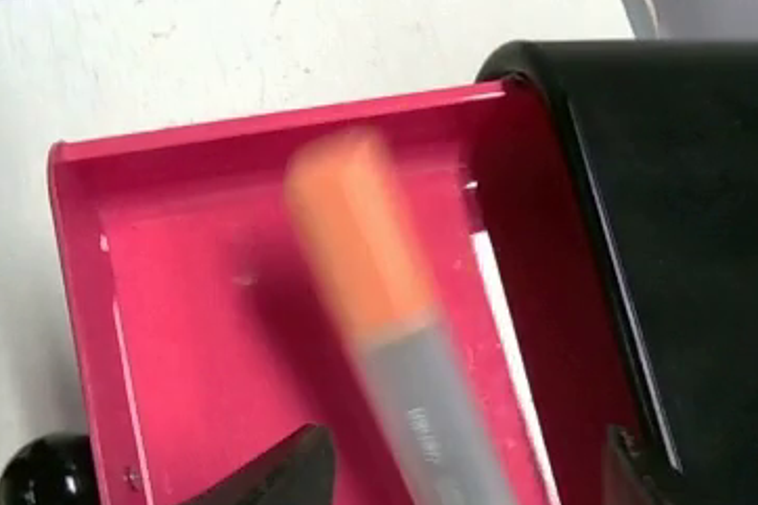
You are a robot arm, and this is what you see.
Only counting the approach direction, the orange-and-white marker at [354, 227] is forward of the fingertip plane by 6.6 cm.
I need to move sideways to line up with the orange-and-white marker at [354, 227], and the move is 2.9 cm left.
